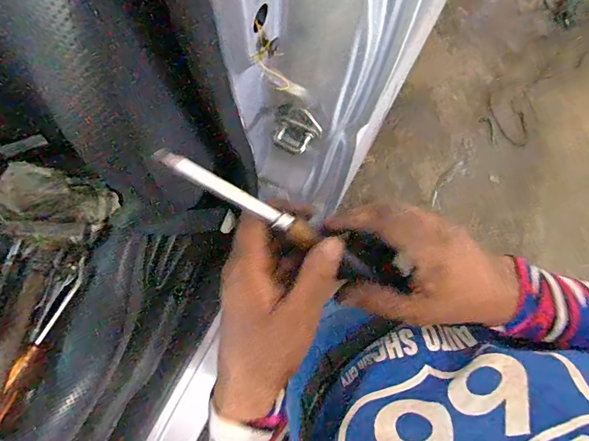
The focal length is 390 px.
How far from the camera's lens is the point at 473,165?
151.5 centimetres

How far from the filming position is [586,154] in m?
1.491

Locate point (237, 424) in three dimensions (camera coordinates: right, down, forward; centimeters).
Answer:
(-3.7, 13.3, 25.9)

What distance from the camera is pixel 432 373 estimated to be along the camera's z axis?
313 millimetres

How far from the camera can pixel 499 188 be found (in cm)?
157.2

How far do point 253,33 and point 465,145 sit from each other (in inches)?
56.18

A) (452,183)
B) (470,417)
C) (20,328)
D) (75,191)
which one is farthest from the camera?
(452,183)

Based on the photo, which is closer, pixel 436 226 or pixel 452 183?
pixel 436 226

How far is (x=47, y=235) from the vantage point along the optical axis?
1.680 feet

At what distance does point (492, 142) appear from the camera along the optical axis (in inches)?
59.48

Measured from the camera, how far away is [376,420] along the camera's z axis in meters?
0.289

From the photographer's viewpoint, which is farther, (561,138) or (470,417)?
(561,138)

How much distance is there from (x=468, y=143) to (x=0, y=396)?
1534 millimetres

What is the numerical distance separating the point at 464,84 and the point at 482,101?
0.107 metres

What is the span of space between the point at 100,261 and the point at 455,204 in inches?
51.38

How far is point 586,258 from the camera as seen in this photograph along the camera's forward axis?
1.541 meters

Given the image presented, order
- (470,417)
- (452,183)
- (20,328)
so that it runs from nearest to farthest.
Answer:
(470,417) < (20,328) < (452,183)

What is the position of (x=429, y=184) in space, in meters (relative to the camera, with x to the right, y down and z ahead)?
(0.524, -0.141, 1.506)

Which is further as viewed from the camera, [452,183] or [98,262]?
[452,183]

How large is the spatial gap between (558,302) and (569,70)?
5.449ft

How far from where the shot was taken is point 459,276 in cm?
27.3

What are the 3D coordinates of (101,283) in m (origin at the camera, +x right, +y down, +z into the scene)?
(-0.259, 0.085, 0.529)

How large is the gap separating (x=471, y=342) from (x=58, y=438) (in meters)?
0.494
